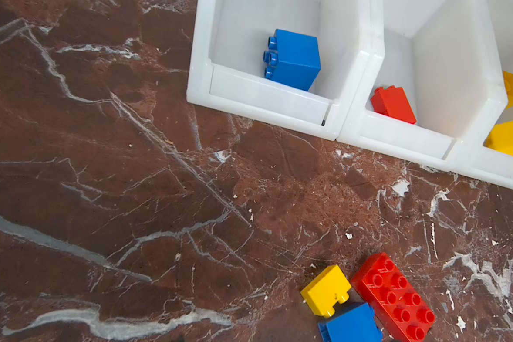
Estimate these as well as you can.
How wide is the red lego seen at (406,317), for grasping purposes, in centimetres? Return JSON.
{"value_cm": 3.6}
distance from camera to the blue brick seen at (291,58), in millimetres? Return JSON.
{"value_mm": 244}
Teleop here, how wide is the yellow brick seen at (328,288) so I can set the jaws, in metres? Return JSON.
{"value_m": 0.024}
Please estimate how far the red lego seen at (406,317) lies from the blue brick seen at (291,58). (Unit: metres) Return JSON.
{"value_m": 0.214}
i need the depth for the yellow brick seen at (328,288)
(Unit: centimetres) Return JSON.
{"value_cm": 21.8}
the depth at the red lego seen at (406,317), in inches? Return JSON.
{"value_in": 8.9}
